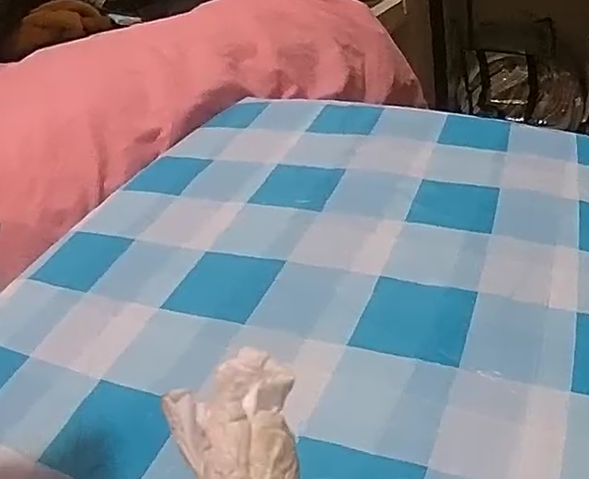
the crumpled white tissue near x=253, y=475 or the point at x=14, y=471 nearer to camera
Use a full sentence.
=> Weighing the crumpled white tissue near x=253, y=475 against the point at x=14, y=471 for camera distance, the nearer is the crumpled white tissue near x=253, y=475.
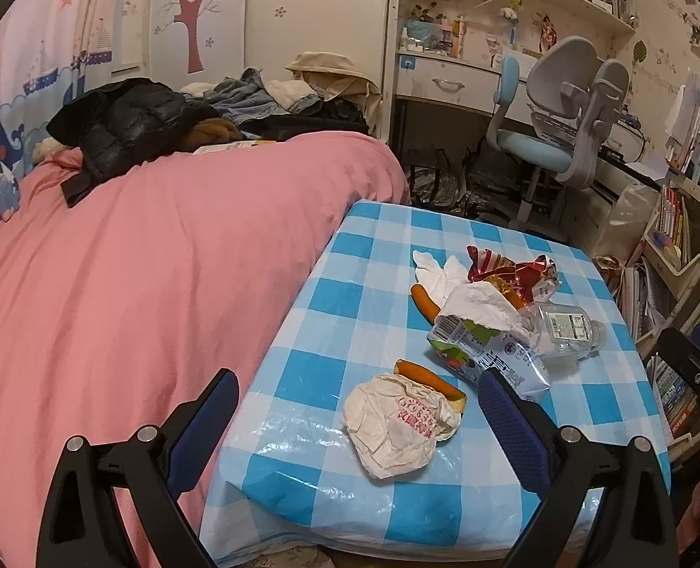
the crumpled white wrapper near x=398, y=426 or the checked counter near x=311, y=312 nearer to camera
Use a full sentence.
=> Weighing the crumpled white wrapper near x=398, y=426 against the checked counter near x=311, y=312 for camera distance, the nearer is the crumpled white wrapper.
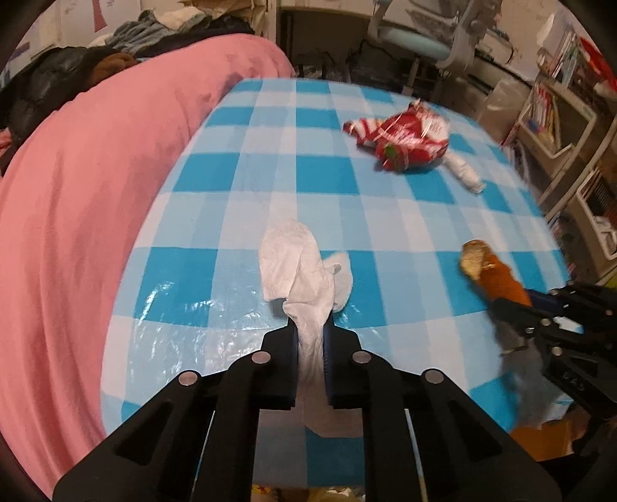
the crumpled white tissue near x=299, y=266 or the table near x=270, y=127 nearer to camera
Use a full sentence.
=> Weighing the crumpled white tissue near x=299, y=266 against the table near x=270, y=127 for camera distance, the nearer is the crumpled white tissue.
